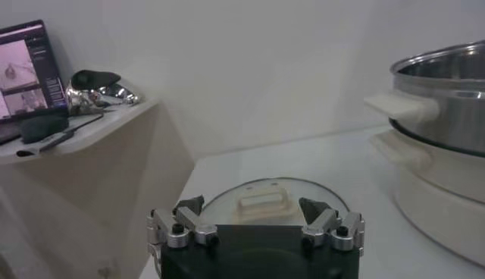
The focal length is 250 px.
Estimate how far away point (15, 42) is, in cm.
67.4
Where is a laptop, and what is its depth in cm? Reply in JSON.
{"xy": [32, 98], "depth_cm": 70.3}
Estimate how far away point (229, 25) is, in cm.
63.3
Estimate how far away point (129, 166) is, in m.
0.80
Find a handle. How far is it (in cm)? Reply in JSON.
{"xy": [402, 152], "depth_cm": 30.4}
